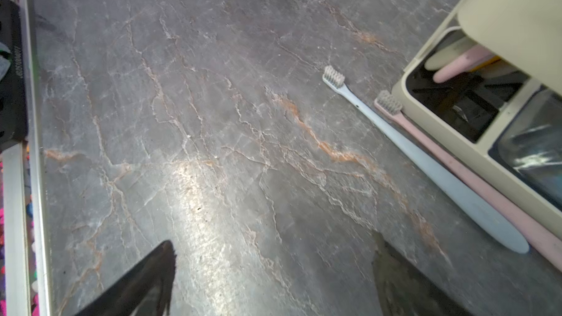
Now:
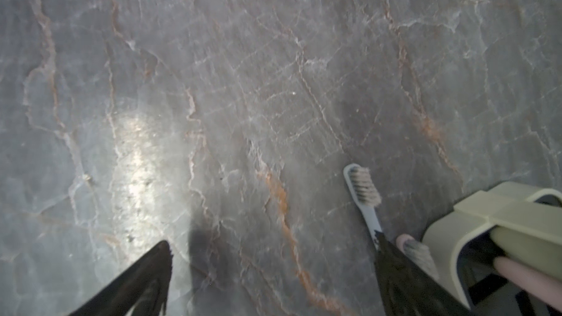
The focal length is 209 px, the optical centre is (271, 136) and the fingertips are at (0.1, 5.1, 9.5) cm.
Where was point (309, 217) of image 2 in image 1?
[312, 111]
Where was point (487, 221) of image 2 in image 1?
[417, 60]
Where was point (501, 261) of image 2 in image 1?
[435, 75]
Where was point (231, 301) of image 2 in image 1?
[284, 174]
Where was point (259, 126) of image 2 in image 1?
[266, 77]
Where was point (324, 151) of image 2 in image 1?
[307, 75]
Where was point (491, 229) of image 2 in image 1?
[423, 63]
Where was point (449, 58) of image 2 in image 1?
out of view
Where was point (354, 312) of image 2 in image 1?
[366, 156]
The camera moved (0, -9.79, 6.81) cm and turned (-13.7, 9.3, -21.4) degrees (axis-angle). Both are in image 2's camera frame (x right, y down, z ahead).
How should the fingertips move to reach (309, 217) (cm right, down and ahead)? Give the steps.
Same point in image 1: (312, 111)
Lens distortion: small
With the camera's turn undone = (312, 111) rotated by (13.7, -9.3, 21.4) degrees = (295, 71)
Parallax in y = 71 - 217 = -146 px
Pixels from centre = 71 - 136 = -65 px
Depth = (focal length * move down - pixels from centre * move ahead) / parallax = (209 * (-9.79) - (-65) * 6.81) / (-146) = (-2046.11 - (-442.65)) / (-146) = -1603.46 / (-146) = 11.0 cm
Right of the camera ~ 2.0 cm
Down from the camera ~ 4.0 cm
Offset = (right, down, depth) - fingertips = (2.0, 4.0, 11.0) - (0.1, 5.1, 9.5) = (1.9, -1.1, 1.5) cm
Between the fingers? no
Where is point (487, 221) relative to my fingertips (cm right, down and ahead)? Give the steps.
Same point in image 1: (417, 60)
Lens distortion: small
With the camera's turn undone = (417, 60) rotated by (13.7, -9.3, 21.4) degrees = (407, 65)
Parallax in y = 65 - 221 = -156 px
Pixels from centre = 65 - 136 = -71 px
Depth = (focal length * move down - pixels from centre * move ahead) / parallax = (209 * (-9.79) - (-71) * 6.81) / (-156) = (-2046.11 - (-483.51)) / (-156) = -1562.6 / (-156) = 10.0 cm
Right of the camera ~ 10.4 cm
Down from the camera ~ 3.9 cm
Offset = (right, down, depth) - fingertips = (10.4, 3.9, 10.0) - (0.1, 5.1, 9.5) = (10.3, -1.2, 0.5) cm
Between the fingers? no
